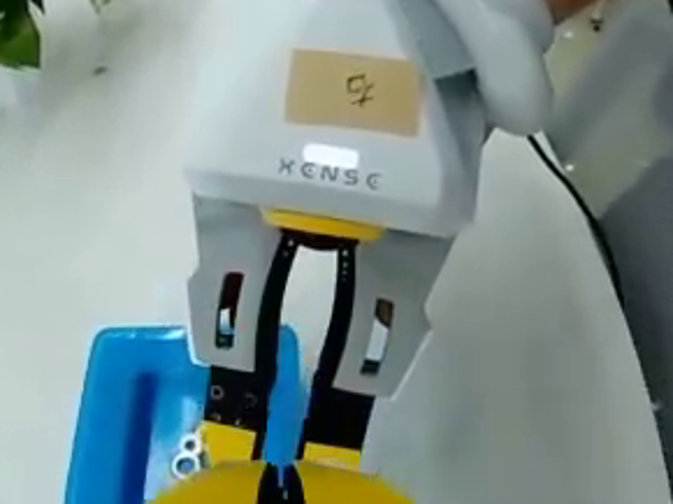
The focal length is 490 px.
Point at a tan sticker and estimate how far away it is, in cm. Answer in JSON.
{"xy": [337, 89], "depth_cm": 8.8}
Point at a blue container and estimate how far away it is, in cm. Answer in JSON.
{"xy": [145, 384], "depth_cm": 30.6}
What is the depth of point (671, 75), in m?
0.28
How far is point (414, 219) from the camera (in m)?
0.09
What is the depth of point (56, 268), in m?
0.39
